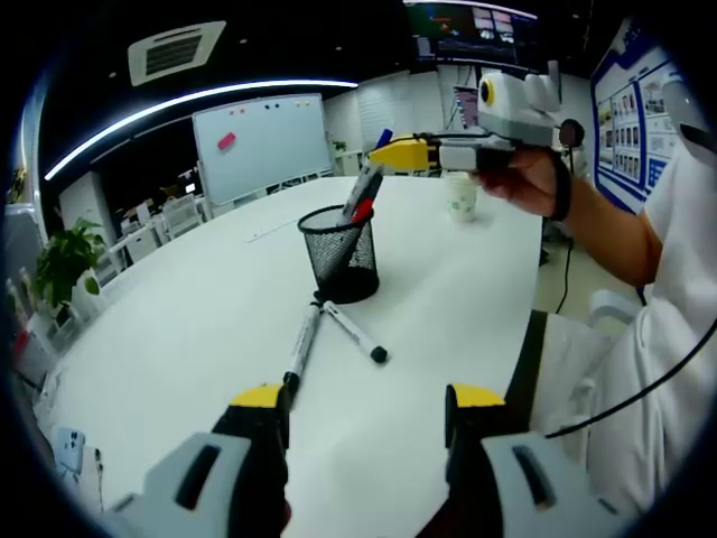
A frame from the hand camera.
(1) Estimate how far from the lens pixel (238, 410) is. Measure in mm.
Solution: 75
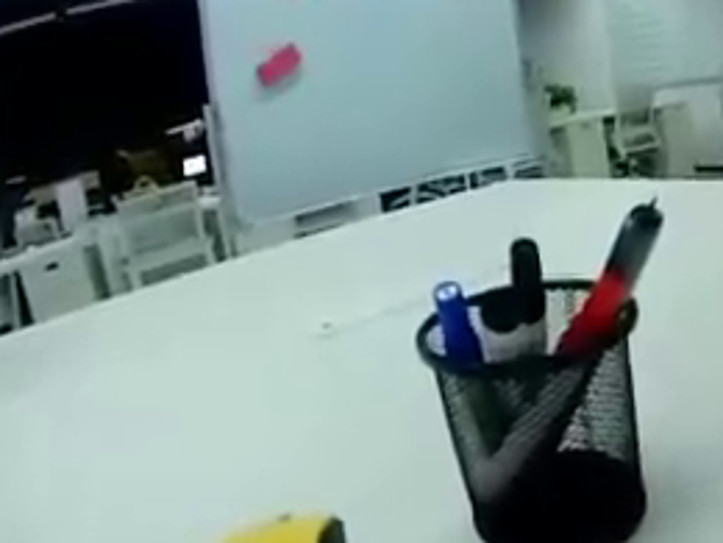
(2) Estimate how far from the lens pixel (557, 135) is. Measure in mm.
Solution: 4146
